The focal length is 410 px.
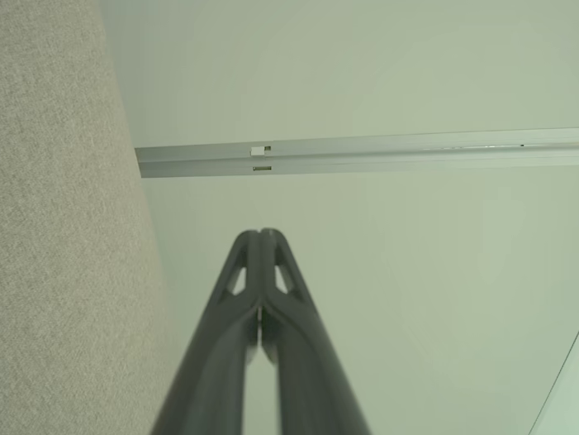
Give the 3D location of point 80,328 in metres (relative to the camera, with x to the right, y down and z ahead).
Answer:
(-0.146, 0.078, 0.267)

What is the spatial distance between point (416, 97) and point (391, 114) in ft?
0.15

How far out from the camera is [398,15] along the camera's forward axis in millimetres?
605

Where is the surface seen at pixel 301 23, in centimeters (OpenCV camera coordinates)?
(1.9, -29.9, 61.8)

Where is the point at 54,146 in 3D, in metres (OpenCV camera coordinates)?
(-0.151, -0.046, 0.244)

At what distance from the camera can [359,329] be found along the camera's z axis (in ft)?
2.99

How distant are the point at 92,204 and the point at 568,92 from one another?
709 mm

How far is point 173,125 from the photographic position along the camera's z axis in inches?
27.73

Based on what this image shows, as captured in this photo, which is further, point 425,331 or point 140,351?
point 425,331

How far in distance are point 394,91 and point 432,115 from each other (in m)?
0.08

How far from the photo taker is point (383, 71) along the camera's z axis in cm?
64.6

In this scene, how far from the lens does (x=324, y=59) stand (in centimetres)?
64.4

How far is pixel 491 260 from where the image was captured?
810 mm

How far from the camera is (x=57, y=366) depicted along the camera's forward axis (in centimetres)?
23.7

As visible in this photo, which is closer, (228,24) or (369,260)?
(228,24)

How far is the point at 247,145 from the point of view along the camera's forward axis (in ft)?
2.37

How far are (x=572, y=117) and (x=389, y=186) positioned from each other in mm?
300

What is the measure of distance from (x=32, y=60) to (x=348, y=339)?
2.780ft

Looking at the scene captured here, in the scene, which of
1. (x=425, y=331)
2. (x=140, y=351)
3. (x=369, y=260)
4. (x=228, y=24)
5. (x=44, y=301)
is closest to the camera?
(x=44, y=301)

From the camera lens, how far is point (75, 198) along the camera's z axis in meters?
0.27

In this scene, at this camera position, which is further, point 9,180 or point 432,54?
point 432,54

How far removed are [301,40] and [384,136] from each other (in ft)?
0.68

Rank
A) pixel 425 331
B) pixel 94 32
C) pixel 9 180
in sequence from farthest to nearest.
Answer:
1. pixel 425 331
2. pixel 94 32
3. pixel 9 180
